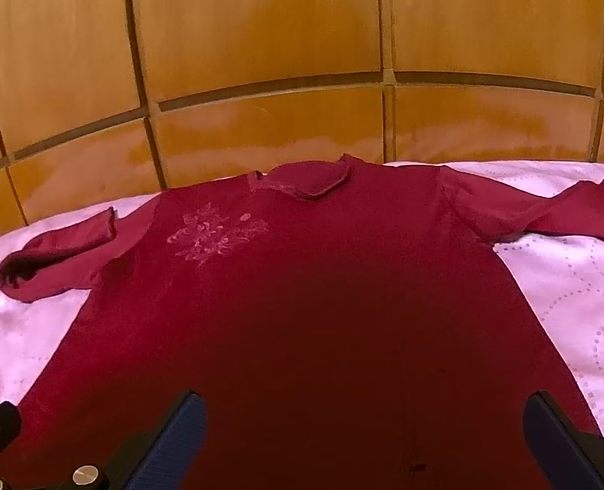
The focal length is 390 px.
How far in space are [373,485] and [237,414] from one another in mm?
91

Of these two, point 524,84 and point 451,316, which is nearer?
point 451,316

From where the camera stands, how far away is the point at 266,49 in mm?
536

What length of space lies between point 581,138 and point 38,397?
847 mm

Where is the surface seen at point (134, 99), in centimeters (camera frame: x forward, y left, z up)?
(57.4, 28.4, 24.5)

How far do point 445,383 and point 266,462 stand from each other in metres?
0.106

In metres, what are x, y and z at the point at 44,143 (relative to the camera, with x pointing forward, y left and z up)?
(0.611, 0.503, 0.206)

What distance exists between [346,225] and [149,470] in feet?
1.028

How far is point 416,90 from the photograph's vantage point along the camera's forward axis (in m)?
0.557

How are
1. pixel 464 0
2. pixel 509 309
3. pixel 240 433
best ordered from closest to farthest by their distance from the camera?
pixel 240 433, pixel 509 309, pixel 464 0

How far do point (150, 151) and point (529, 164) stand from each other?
2.029ft

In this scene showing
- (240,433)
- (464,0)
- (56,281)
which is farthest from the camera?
(464,0)

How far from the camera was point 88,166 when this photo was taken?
2.090 feet

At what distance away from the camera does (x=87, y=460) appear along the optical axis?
0.186 meters

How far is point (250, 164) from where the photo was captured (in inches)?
25.01

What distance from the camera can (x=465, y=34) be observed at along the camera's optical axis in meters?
0.501

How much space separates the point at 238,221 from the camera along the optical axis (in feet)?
1.329

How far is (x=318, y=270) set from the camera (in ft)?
1.036

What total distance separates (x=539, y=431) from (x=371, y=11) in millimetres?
579

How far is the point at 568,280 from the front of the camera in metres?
0.276

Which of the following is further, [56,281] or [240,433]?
[56,281]

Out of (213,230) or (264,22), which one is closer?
(213,230)

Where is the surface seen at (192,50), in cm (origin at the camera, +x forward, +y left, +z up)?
(53.8, 17.9, 30.5)
